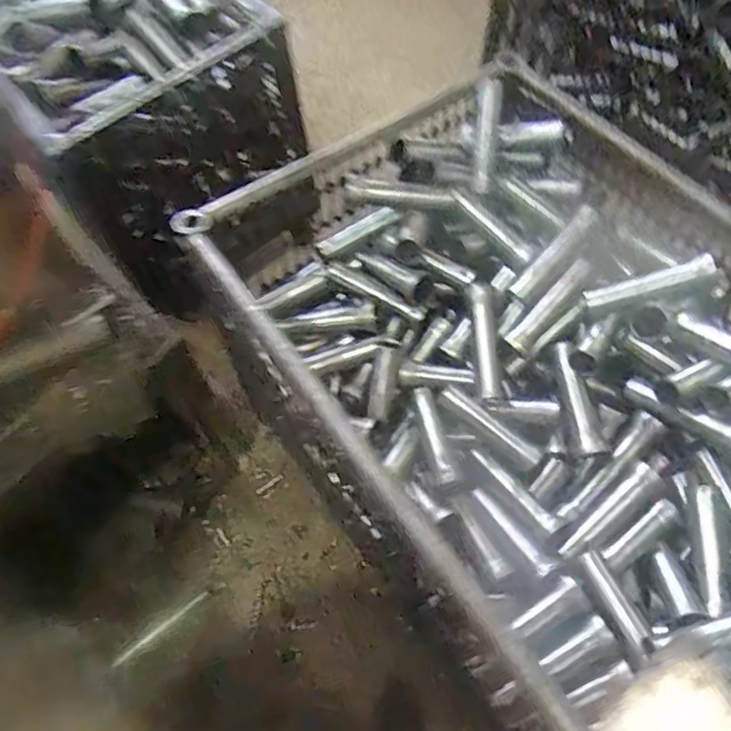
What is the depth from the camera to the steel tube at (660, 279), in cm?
95.9
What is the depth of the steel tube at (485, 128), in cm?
109.7
